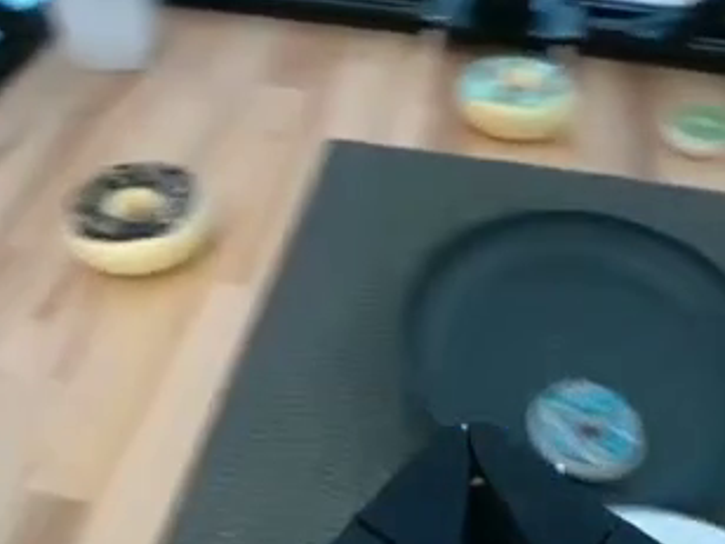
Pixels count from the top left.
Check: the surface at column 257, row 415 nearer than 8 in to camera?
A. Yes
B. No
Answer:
B
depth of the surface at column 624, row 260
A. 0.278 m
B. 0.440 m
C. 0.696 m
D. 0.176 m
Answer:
B
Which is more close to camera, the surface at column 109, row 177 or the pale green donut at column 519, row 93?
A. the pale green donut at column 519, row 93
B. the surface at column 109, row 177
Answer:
B
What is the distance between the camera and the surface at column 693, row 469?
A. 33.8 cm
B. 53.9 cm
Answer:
A
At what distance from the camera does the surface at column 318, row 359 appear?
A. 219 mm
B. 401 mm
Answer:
B
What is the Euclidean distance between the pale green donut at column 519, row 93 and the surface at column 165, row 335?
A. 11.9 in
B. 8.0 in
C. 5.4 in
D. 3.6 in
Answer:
A
